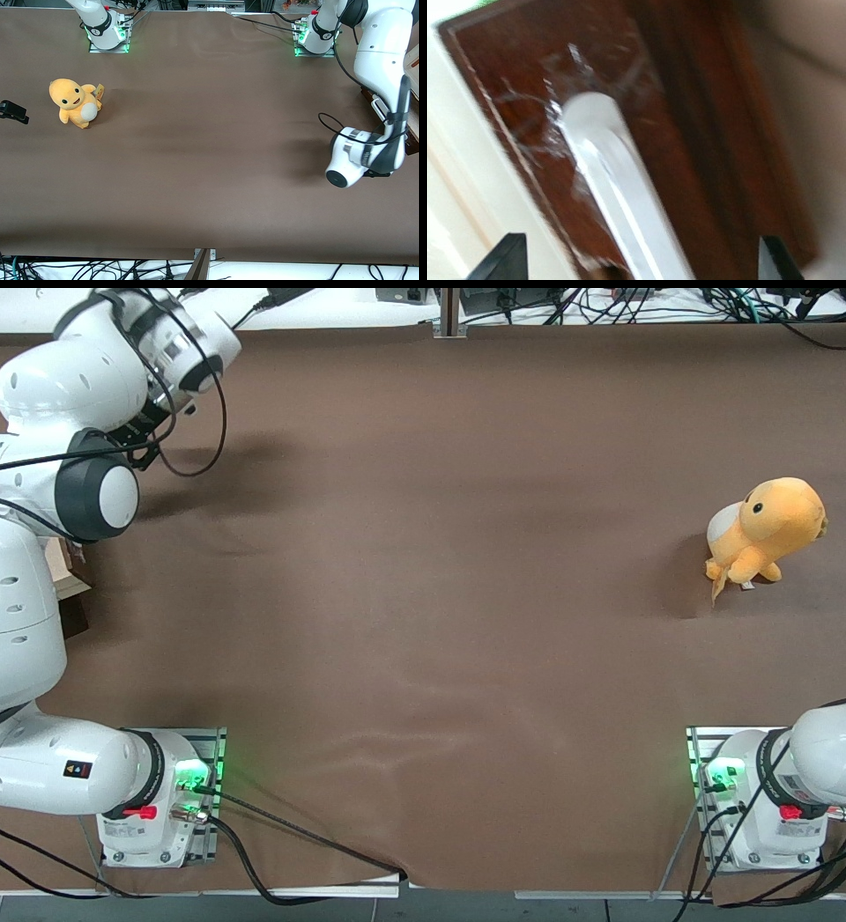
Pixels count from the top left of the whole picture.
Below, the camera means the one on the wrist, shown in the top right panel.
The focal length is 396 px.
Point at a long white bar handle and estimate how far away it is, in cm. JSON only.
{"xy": [614, 170], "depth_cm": 26.9}
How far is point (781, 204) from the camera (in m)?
0.401
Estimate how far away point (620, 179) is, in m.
0.270
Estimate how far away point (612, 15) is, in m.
0.302
